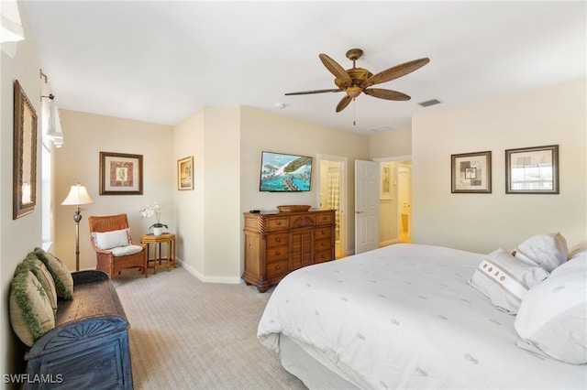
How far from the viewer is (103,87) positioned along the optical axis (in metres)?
3.31

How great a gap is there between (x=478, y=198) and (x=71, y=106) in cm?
633

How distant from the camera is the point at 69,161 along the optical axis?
4.24 m

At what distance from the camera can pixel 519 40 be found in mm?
2289

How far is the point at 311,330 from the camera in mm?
1629

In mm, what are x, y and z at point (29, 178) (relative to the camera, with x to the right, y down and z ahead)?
(-1928, -117, 1898)

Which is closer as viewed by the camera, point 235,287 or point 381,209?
point 235,287

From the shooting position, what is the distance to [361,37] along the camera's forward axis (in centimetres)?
224

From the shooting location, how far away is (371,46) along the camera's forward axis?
2363 mm

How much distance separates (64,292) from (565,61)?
5139mm

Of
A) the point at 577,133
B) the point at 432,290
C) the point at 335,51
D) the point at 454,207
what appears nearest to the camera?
the point at 432,290

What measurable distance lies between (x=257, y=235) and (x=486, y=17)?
3257 millimetres

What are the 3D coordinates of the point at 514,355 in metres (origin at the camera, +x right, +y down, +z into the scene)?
(0.87, 0.63, 1.02)

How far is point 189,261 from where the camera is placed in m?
4.55

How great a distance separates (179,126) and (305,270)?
420 cm

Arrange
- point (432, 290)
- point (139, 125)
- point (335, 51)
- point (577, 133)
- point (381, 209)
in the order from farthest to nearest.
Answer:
1. point (381, 209)
2. point (139, 125)
3. point (577, 133)
4. point (335, 51)
5. point (432, 290)

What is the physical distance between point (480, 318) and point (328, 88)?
2.88m

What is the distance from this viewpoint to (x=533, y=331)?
1.07m

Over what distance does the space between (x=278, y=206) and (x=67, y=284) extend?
268cm

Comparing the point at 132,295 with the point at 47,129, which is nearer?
the point at 47,129

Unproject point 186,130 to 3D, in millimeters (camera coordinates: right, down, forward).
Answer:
(-1928, -1166, 4684)

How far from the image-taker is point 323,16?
6.48 feet

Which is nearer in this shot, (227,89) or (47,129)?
(47,129)
